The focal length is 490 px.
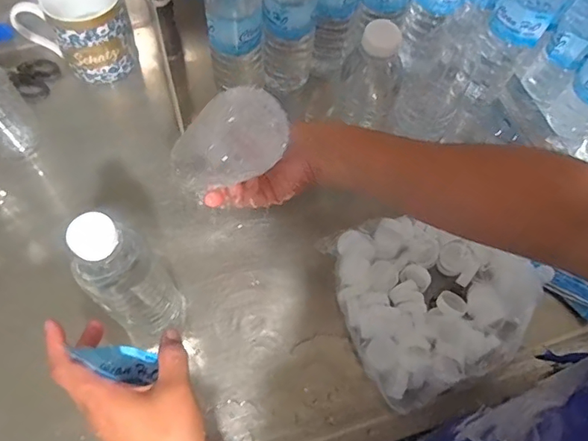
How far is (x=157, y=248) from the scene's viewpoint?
54.1 centimetres

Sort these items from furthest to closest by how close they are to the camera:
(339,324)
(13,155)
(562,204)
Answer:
(13,155), (339,324), (562,204)

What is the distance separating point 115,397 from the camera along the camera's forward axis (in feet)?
1.077

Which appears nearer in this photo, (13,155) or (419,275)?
(419,275)

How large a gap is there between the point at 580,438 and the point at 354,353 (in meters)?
0.261

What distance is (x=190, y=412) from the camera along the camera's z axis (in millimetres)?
332

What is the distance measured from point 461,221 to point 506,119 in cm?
31.7

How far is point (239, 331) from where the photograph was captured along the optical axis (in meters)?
0.507

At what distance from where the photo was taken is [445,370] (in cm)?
47.2

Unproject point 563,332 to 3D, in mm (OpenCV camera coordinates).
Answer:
(289, 121, 531)

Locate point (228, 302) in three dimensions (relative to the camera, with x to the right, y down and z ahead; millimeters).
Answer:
(-70, 88, 521)

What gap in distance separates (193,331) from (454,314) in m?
0.268

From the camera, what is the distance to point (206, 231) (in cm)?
55.6

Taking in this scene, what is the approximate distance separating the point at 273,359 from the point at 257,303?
0.062 meters

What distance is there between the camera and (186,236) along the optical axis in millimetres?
551

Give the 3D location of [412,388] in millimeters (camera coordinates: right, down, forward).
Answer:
(115, 163, 475)

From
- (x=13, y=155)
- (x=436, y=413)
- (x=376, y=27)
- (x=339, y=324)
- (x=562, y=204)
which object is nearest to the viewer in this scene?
(x=562, y=204)

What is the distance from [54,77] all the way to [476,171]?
53.5cm

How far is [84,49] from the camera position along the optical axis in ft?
1.906

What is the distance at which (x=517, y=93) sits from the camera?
0.660 meters

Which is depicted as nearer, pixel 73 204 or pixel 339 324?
pixel 339 324

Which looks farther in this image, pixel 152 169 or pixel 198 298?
pixel 152 169

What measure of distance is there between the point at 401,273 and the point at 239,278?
0.176m
